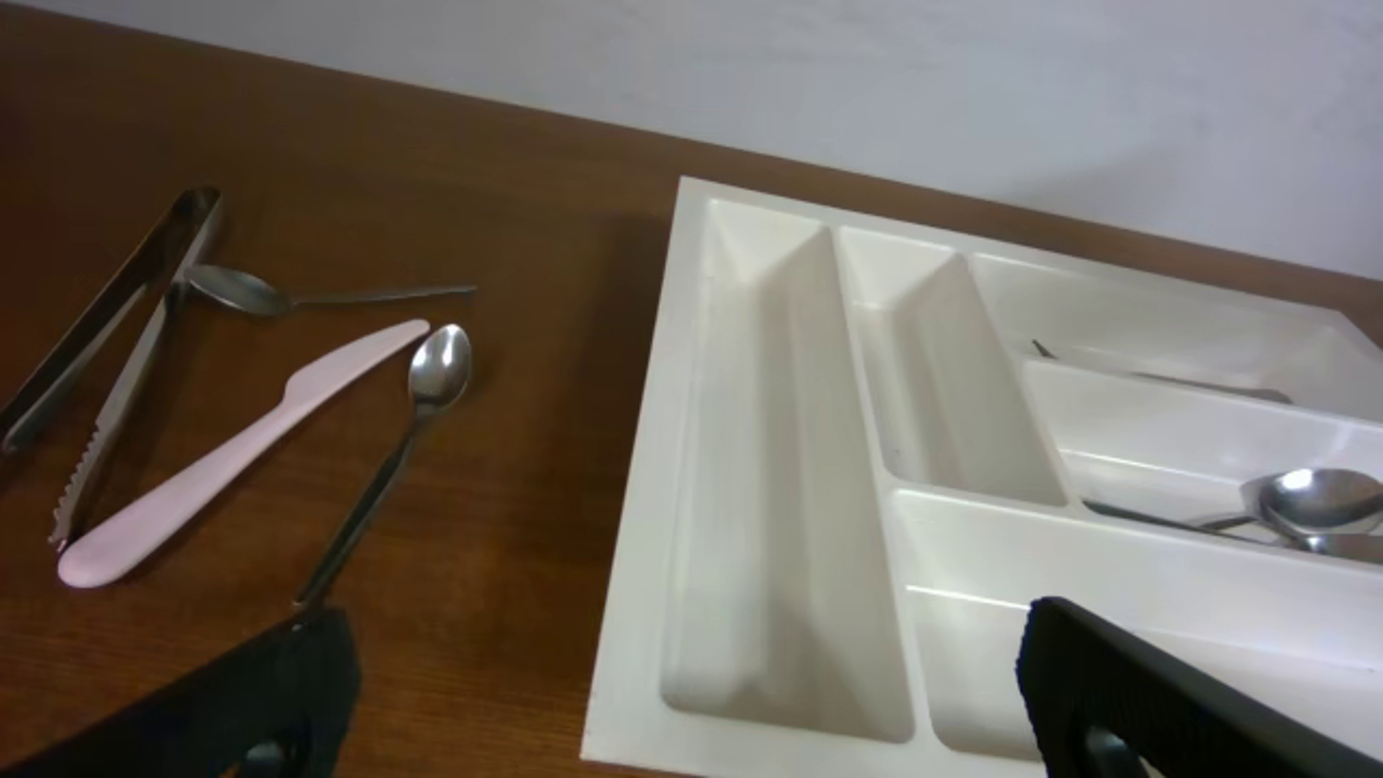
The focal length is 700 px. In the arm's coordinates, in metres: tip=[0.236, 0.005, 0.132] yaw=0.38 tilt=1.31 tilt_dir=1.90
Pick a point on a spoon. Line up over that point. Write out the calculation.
Spoon: at (439, 370)
Going straight down, the gripper lands: below the picture
Offset right in the picture ~ -0.088 m
Offset up in the picture ~ 0.187 m
Picture right, in the arm's axes = (cos(yaw), sin(yaw)) = (cos(0.38), sin(0.38)) = (0.929, 0.371)
Picture up, in the arm's axes = (-sin(yaw), cos(yaw)) = (-0.371, 0.929)
Move = offset right * picture right + offset up * picture up = -0.088 * (0.929, 0.371) + 0.187 * (-0.371, 0.929) = (-0.151, 0.141) m
Target = tip + move = (0.236, 0.005) + (-0.151, 0.141) = (0.085, 0.146) m
Length of the move = sqrt((-0.151)**2 + 0.141**2) = 0.207 m
Lined up before moving (within 0.02 m)? 0.207 >= 0.02, so no
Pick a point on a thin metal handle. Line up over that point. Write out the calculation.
Thin metal handle: at (357, 521)
Going straight down, the gripper lands: below the picture
Offset right in the picture ~ -0.100 m
Offset up in the picture ~ 0.113 m
Picture right, in the arm's axes = (cos(yaw), sin(yaw)) = (cos(0.38), sin(0.38)) = (0.929, 0.371)
Picture up, in the arm's axes = (-sin(yaw), cos(yaw)) = (-0.371, 0.929)
Move = offset right * picture right + offset up * picture up = -0.100 * (0.929, 0.371) + 0.113 * (-0.371, 0.929) = (-0.135, 0.068) m
Target = tip + move = (0.236, 0.005) + (-0.135, 0.068) = (0.101, 0.073) m
Length of the move = sqrt((-0.135)**2 + 0.068**2) = 0.151 m
Lined up before moving (within 0.02 m)? 0.151 >= 0.02, so no
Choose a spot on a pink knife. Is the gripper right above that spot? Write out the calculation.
Pink knife: at (132, 532)
Going straight down, the gripper lands: below the picture
Offset right in the picture ~ -0.166 m
Offset up in the picture ~ 0.094 m
Picture right, in the arm's axes = (cos(yaw), sin(yaw)) = (cos(0.38), sin(0.38)) = (0.929, 0.371)
Picture up, in the arm's axes = (-sin(yaw), cos(yaw)) = (-0.371, 0.929)
Move = offset right * picture right + offset up * picture up = -0.166 * (0.929, 0.371) + 0.094 * (-0.371, 0.929) = (-0.189, 0.026) m
Target = tip + move = (0.236, 0.005) + (-0.189, 0.026) = (0.047, 0.031) m
Length of the move = sqrt((-0.189)**2 + 0.026**2) = 0.191 m
Lined up (within 0.02 m)? 0.191 >= 0.02, so no
